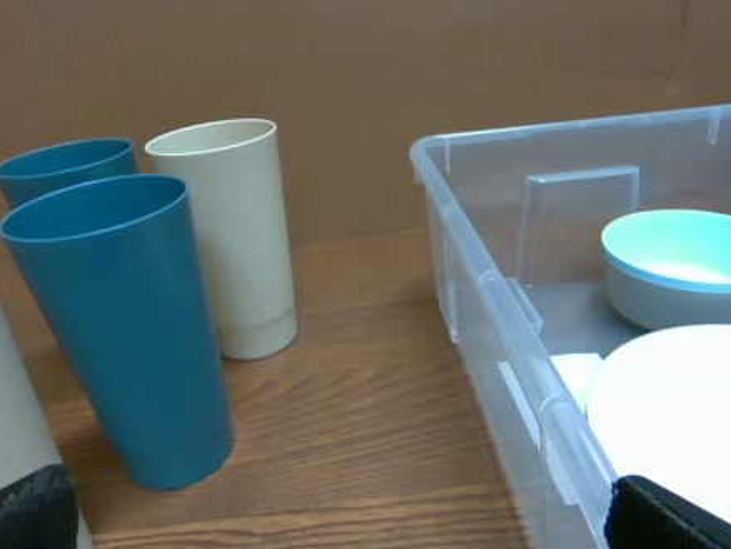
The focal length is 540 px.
If the blue cup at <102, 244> were dragged vertically to the bottom of the photo, would the bottom-left quarter contain it?
=> Yes
If a hook dragged the blue cup horizontally until it reached the nearer side edge of the picture, would it move left or right?
=> Left
Were the photo reflected across its horizontal midline, where would the blue bowl at <700, 264> end up, left or right?
=> Right
